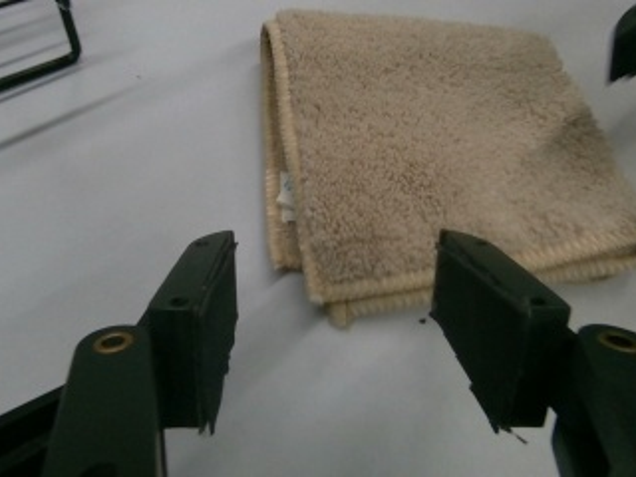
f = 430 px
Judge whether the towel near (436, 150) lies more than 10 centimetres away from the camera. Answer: Yes.
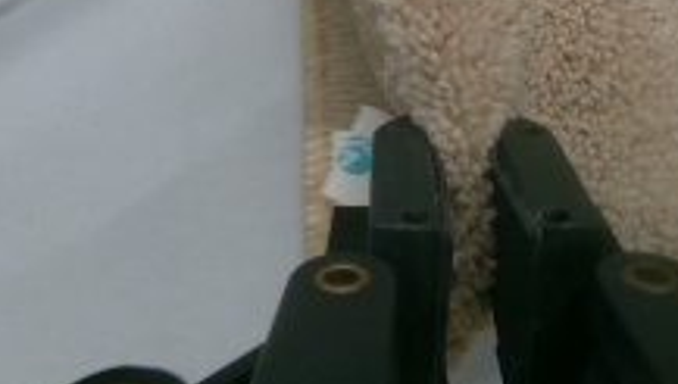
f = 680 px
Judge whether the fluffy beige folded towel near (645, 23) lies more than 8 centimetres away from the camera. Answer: Yes.
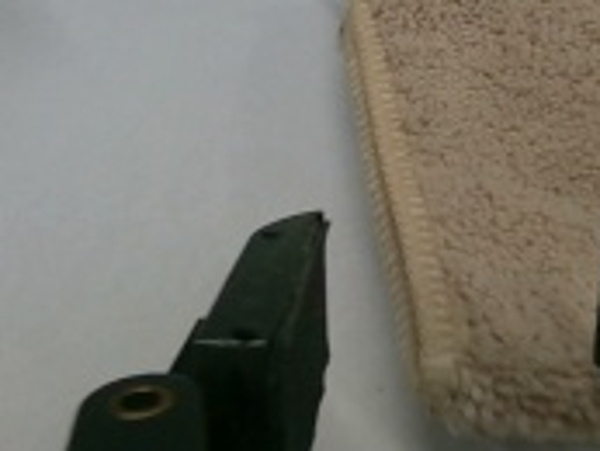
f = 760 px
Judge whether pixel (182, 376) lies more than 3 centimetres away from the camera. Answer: Yes.
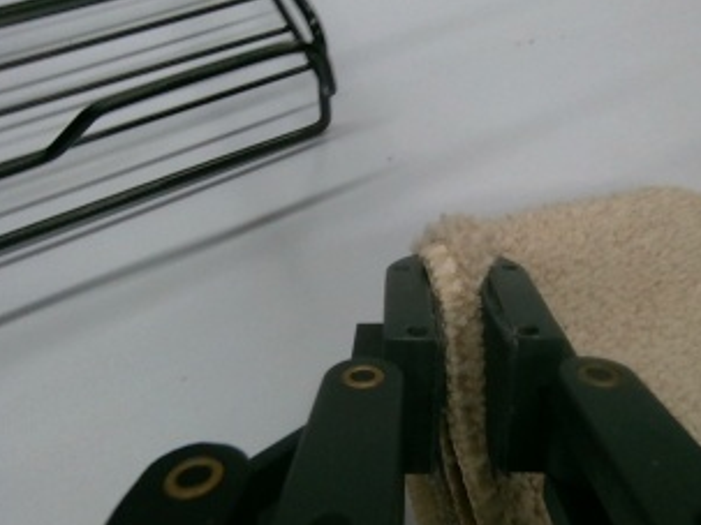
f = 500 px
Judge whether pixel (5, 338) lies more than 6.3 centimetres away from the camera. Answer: Yes.
